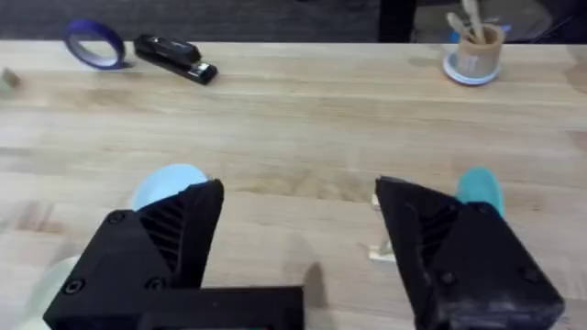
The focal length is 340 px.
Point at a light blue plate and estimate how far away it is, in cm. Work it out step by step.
Location: (171, 178)
Opposite edges: (134, 195), (197, 168)
Apparent size = √((197 - 134)² + (195 - 168)²) = 69 px
Real size ≈ 9.8 cm
Depth = focal length × real size / apparent size = 340 × 9.8 / 69 = 48.3 cm
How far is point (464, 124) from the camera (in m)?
0.497
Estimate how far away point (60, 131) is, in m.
0.574
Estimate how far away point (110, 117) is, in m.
0.579
